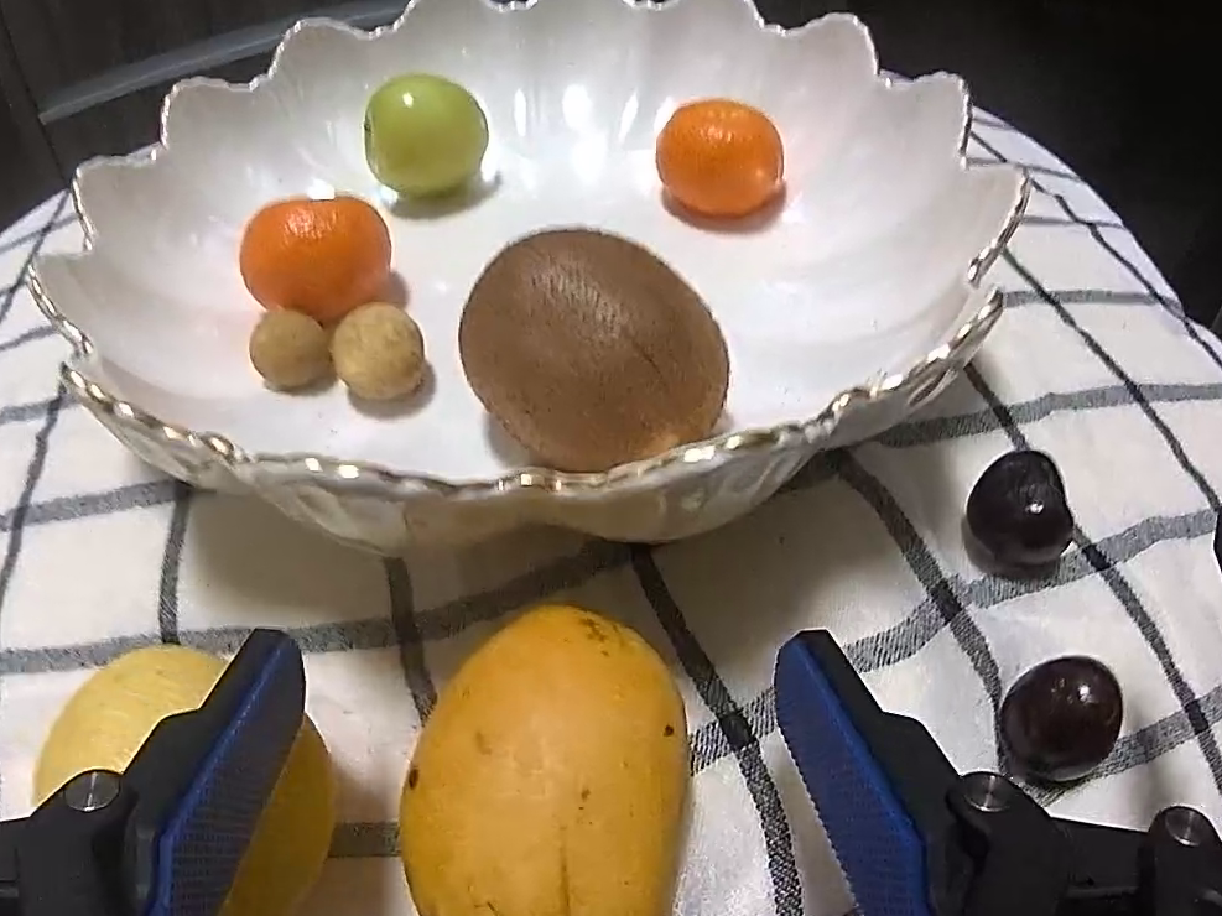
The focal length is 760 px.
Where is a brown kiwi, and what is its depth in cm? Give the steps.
Position in the image: (585, 344)
Edges: (470, 385), (706, 307)
Apparent size = sqrt((706 - 470)**2 + (385 - 307)**2) = 249 px
Real size ~ 5.6 cm
Depth = focal length * real size / apparent size = 760 * 5.6 / 249 = 17.1 cm
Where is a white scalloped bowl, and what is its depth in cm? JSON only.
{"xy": [853, 300], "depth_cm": 21.0}
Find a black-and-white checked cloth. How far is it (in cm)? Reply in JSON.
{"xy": [0, 546], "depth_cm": 19.3}
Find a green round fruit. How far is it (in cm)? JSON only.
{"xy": [426, 126], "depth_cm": 25.5}
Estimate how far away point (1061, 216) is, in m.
0.268
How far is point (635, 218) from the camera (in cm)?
26.6
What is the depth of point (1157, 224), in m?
0.425
